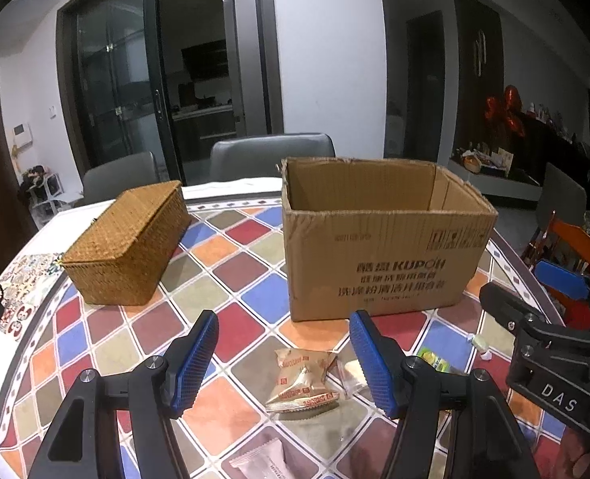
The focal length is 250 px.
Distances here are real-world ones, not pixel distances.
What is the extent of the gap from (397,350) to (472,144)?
2.741 meters

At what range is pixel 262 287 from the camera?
337mm

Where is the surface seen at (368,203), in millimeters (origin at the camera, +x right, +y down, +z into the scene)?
(108, -54, 349)

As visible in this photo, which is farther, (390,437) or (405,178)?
(405,178)

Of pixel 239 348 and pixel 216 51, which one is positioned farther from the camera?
pixel 216 51

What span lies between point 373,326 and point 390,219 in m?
0.124

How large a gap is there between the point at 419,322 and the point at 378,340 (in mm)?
232

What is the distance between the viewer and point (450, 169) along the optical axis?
6.816ft

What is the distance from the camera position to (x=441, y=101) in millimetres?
2070

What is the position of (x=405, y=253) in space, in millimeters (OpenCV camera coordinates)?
(107, 12, 221)

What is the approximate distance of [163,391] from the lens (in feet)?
0.197

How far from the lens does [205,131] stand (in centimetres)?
300.7

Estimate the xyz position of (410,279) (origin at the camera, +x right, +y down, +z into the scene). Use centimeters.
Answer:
(12.5, 4.2, 24.4)

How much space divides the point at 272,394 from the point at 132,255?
9.95 inches

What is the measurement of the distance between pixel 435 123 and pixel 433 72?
652 mm

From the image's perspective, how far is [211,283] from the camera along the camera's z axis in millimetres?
346

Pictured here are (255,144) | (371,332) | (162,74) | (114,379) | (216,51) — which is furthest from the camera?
(216,51)

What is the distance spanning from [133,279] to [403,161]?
0.412 metres

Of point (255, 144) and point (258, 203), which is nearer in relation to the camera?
point (258, 203)

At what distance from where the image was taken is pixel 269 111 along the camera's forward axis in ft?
4.065

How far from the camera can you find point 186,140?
304.0 centimetres

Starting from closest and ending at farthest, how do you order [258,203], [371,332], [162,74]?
[371,332], [258,203], [162,74]

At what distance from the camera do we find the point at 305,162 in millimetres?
314
